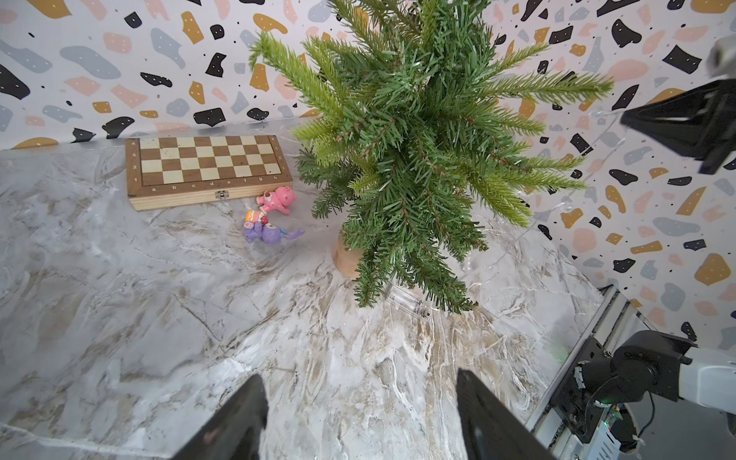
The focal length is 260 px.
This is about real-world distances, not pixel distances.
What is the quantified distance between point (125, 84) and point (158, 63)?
0.06 meters

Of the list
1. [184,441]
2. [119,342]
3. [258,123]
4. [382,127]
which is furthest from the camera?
[258,123]

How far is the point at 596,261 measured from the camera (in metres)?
0.67

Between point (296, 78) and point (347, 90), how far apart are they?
5.3 cm

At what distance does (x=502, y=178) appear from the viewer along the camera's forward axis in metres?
0.26

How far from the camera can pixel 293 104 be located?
61.9 centimetres

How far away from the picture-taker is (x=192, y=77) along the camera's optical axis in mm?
460

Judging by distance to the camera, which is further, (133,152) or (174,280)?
(133,152)

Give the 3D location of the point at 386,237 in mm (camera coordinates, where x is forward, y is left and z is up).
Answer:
(253, -22, 2)

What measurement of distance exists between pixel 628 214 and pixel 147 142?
0.98m

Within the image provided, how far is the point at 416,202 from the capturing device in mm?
256

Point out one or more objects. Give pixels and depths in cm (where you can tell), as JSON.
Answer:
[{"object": "clear case", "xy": [406, 300]}, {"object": "board", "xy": [207, 167], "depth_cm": 43.3}, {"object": "purple toy", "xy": [267, 234], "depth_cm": 40.7}, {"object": "pink toy", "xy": [279, 199], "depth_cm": 45.5}]

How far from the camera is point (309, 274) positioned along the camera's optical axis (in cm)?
42.4

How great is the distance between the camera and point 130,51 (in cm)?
38.9

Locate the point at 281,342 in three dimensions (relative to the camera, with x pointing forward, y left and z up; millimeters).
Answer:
(359, 114, -134)

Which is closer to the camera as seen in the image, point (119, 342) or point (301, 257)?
point (119, 342)

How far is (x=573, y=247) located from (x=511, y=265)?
0.872 ft

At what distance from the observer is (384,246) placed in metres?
0.26
